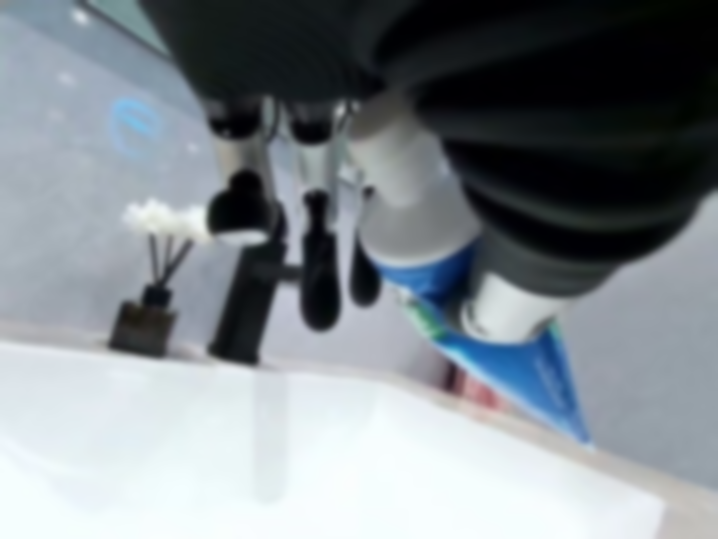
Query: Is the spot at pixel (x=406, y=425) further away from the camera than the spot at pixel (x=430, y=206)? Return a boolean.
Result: True
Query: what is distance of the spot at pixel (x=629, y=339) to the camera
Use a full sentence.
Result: The spot at pixel (x=629, y=339) appears at a camera distance of 85.3 centimetres.
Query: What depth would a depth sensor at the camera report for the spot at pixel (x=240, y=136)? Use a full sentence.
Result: The distance from the camera to the spot at pixel (x=240, y=136) is 11.2 centimetres.
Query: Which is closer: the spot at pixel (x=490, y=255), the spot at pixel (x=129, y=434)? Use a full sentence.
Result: Comparing the spot at pixel (x=490, y=255) with the spot at pixel (x=129, y=434), the nearer to the camera is the spot at pixel (x=490, y=255).
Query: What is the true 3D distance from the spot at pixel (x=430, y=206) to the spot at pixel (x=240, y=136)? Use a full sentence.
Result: The Euclidean distance from the spot at pixel (x=430, y=206) to the spot at pixel (x=240, y=136) measures 6.6 centimetres.
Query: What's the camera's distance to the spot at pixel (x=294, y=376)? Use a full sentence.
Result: The spot at pixel (x=294, y=376) sits 41.1 centimetres from the camera.
